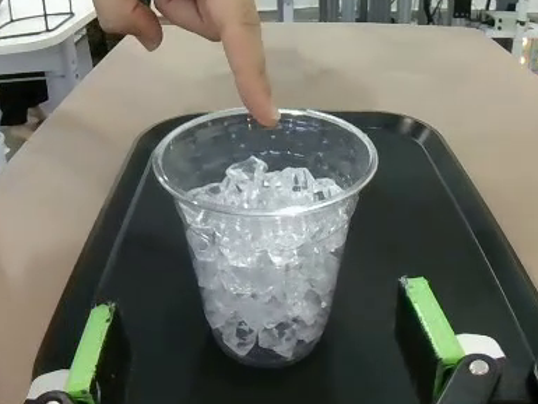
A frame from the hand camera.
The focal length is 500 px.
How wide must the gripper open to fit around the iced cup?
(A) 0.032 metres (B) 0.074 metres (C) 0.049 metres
B
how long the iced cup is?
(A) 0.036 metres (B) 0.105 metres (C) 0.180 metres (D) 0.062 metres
B
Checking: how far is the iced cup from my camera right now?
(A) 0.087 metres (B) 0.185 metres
B
